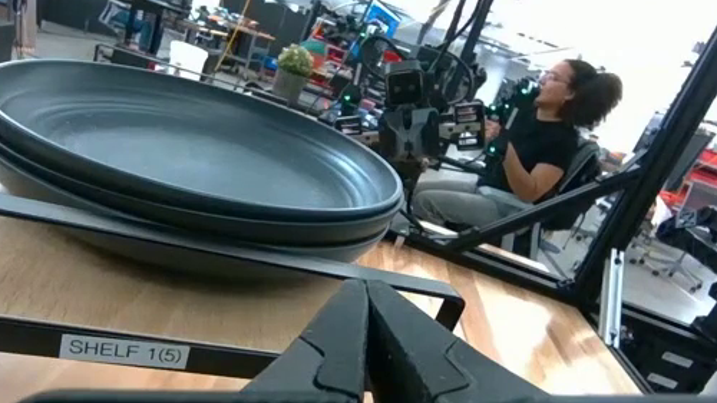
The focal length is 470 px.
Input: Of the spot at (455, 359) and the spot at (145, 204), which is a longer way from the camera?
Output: spot at (145, 204)
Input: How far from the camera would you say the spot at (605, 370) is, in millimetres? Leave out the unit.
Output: 586
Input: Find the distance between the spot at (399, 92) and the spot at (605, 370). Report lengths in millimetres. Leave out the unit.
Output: 432
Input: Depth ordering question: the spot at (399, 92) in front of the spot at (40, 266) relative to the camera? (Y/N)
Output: N
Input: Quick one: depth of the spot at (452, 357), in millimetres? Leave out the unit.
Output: 68
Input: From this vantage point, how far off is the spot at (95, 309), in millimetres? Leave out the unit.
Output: 141
